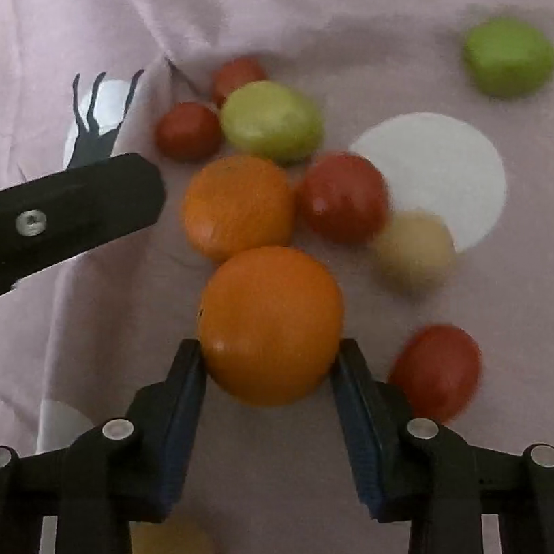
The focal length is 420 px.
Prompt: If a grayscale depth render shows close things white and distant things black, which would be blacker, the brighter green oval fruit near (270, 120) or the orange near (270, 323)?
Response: the brighter green oval fruit

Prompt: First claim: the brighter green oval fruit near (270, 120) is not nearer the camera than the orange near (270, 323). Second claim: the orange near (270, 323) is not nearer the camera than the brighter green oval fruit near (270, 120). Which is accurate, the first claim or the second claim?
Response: the first claim

